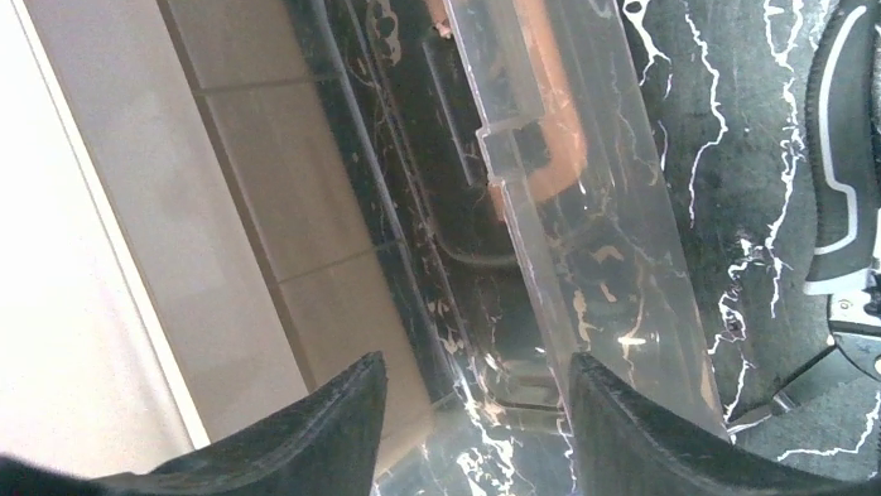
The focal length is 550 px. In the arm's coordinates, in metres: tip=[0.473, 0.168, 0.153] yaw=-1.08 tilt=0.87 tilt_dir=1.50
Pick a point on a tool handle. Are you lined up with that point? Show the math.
Tool handle: at (843, 64)
Spot straight below the gripper: (681, 235)
Error right in the image ~ 0.045 m
Error up in the image ~ 0.071 m
Image right, in the arm's axes = (cos(yaw), sin(yaw)) = (cos(-1.08), sin(-1.08)) = (0.471, -0.882)
Image up, in the arm's axes = (-sin(yaw), cos(yaw)) = (0.882, 0.471)
Move = error right * image right + error up * image up = 0.045 * (0.471, -0.882) + 0.071 * (0.882, 0.471) = (0.084, -0.006) m
Target = tip + move = (0.473, 0.168) + (0.084, -0.006) = (0.557, 0.162) m
Distance to move = sqrt(0.084**2 + (-0.006)**2) = 0.084 m
Lined up (within 0.02 m)? 0.084 >= 0.02, so no
